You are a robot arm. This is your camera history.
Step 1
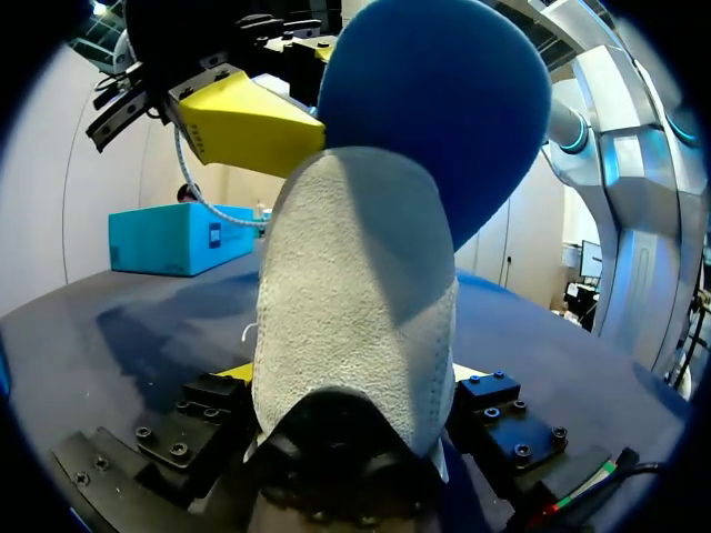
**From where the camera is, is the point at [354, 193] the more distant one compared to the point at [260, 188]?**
No

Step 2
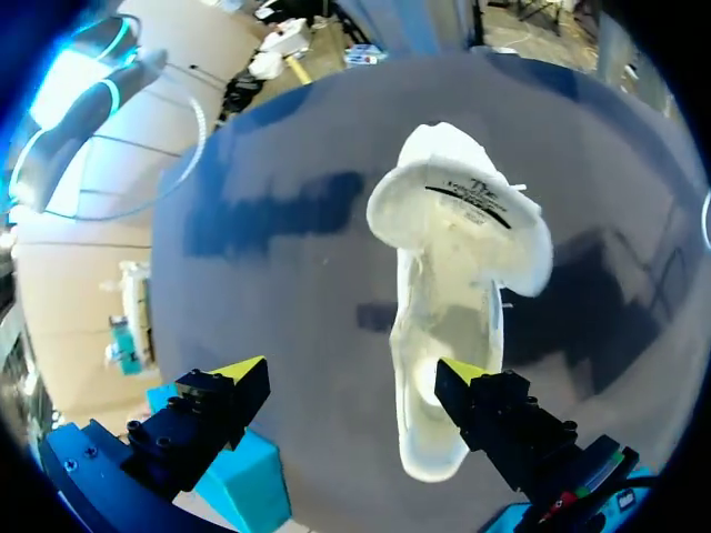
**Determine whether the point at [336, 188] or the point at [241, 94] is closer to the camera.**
The point at [336, 188]

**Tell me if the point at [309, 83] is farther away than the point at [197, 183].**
No

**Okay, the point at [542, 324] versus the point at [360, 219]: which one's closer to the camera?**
The point at [542, 324]

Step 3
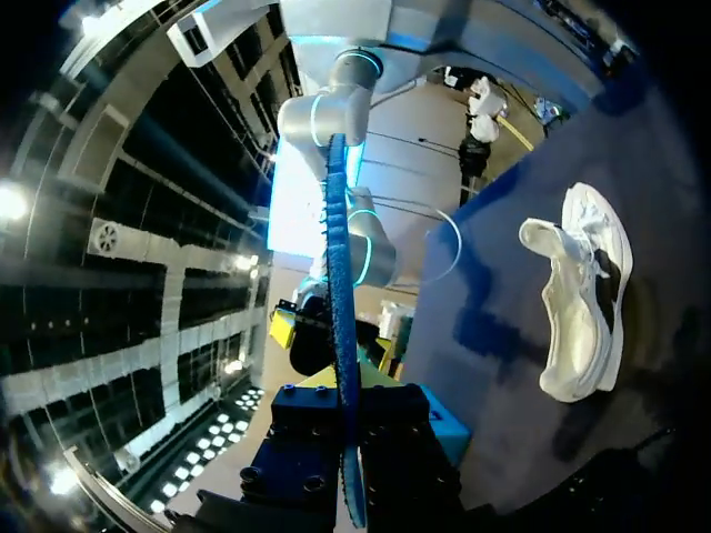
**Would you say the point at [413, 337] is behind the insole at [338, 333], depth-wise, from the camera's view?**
Yes

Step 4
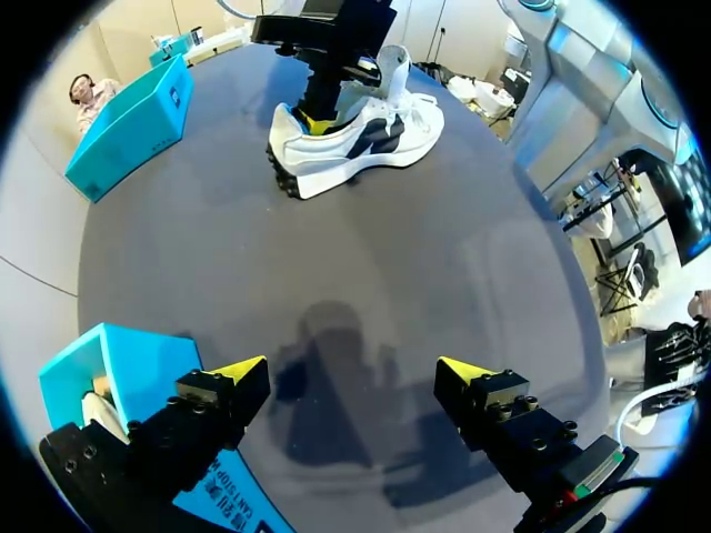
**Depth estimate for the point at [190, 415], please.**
2.0 in

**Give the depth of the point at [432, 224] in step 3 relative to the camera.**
89.1 in

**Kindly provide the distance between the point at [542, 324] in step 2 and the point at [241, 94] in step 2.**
93.9 in

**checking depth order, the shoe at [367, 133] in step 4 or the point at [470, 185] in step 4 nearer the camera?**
The shoe at [367, 133] in step 4

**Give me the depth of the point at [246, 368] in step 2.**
3.4 in

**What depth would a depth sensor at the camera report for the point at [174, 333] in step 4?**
9.0 in

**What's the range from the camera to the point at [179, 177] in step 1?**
70.0 in

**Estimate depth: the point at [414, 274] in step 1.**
2.5 in

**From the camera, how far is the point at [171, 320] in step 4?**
9.2 in

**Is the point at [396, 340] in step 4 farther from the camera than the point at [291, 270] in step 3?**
No

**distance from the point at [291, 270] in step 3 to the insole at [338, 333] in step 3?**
93.3 in

